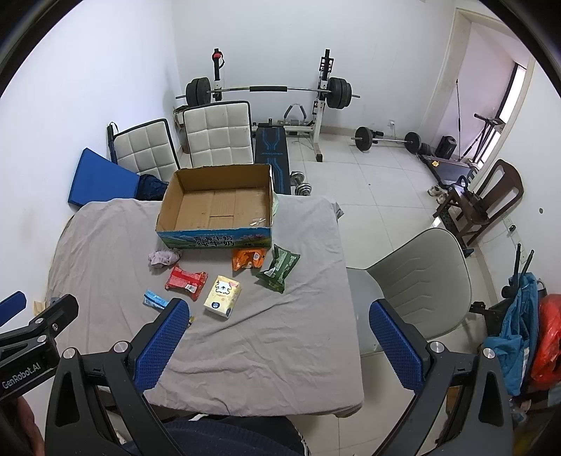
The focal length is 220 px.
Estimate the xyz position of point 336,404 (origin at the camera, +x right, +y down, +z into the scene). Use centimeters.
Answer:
(13.7, 40.0, 39.1)

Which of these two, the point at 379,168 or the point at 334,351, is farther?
the point at 379,168

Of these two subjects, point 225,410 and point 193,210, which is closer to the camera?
point 225,410

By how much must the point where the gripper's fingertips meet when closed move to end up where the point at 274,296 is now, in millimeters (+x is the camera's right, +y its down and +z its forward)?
(-16, 111, 405)

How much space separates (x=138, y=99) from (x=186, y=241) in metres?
1.20

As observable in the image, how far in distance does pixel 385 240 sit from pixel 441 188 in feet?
3.68

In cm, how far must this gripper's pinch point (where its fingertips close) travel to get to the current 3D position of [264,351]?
40.3

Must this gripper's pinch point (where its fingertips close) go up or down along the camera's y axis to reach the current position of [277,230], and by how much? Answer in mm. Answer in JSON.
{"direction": "up", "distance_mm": 60}

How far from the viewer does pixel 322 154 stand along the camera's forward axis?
1.87m

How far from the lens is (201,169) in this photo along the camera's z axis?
605mm

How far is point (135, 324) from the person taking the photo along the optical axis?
0.45 metres

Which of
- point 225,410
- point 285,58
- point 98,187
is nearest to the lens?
point 225,410

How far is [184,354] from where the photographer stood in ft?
1.42

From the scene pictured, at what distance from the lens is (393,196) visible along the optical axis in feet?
5.40

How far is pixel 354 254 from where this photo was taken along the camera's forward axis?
1347mm

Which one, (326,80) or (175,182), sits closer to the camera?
(175,182)

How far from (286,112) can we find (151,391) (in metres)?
2.14

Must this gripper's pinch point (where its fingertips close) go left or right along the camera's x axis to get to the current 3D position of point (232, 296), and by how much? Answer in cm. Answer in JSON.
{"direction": "left", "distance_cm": 11.8}

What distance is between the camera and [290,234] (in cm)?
63.7

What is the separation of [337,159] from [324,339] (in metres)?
1.72

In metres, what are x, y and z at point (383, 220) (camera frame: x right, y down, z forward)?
(0.789, -0.135, 1.508)

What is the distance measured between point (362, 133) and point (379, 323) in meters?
2.15

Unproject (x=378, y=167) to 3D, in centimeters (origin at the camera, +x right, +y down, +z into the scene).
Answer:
(93.8, -67.5, 182.9)

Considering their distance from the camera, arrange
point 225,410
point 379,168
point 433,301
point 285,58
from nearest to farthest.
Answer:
point 225,410 → point 433,301 → point 285,58 → point 379,168

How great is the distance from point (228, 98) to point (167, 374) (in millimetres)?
2012

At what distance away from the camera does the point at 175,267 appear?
54.3 cm

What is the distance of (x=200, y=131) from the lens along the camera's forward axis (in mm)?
984
